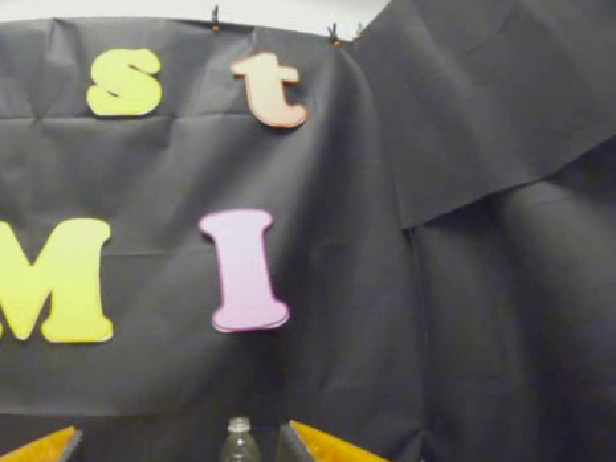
Between the point at (x=362, y=395) and the point at (x=293, y=35), the one that lies farther from the camera is the point at (x=293, y=35).
The scene depth at the point at (x=53, y=299) is 74 cm.
The vector from the point at (x=172, y=315) to the point at (x=319, y=371) has a length of 36 cm.
The estimated distance from the point at (x=4, y=9) to the point at (x=293, y=35) is 95 cm.
Seen from the camera, the point at (x=172, y=315) lies at a depth of 82 cm.
From where the picture was taken, the point at (x=319, y=371) is about 90 cm away.
The Euclidean distance from the point at (x=441, y=19) to the point at (x=362, y=395) measures 106 cm.
